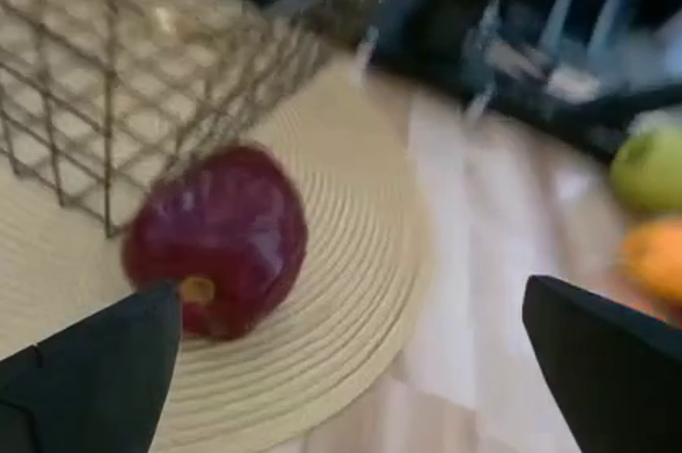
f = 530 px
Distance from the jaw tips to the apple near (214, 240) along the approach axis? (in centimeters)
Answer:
7.3
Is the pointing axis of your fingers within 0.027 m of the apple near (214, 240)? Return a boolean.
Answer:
False
